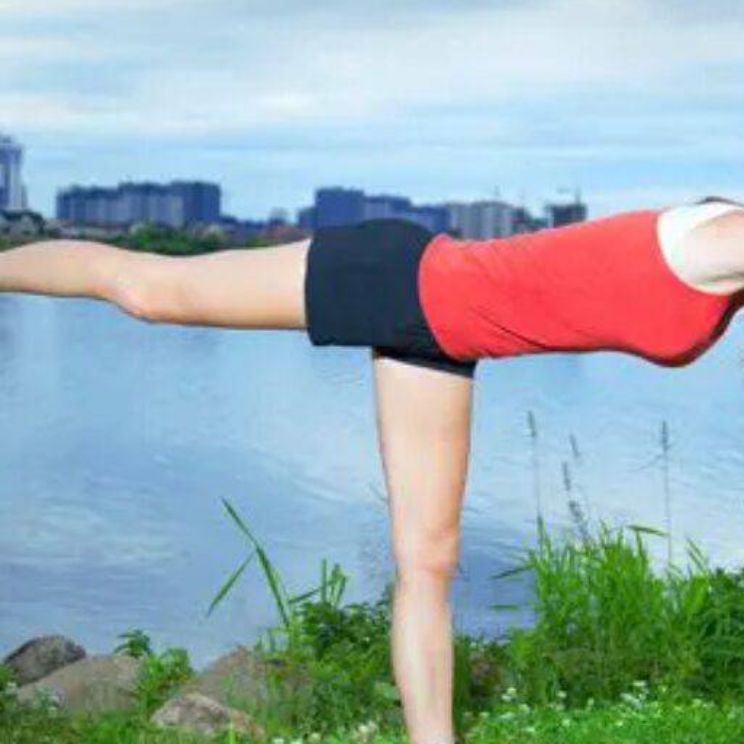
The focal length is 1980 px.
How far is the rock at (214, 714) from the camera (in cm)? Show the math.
Endpoints: (157, 708), (263, 733)
Actual size ≈ 33.4 cm
Size in pixels = √((263 - 157)² + (733 - 708)²) = 109 px
Depth = focal length × actual size / size in pixels = 1980 × 33.4 / 109 = 606.7 cm
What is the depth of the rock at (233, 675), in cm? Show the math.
Endpoints: (182, 688), (274, 688)
Actual size ≈ 30.4 cm
Size in pixels = 274 - 182 = 92 px
Depth = focal length × actual size / size in pixels = 1980 × 30.4 / 92 = 654.3 cm
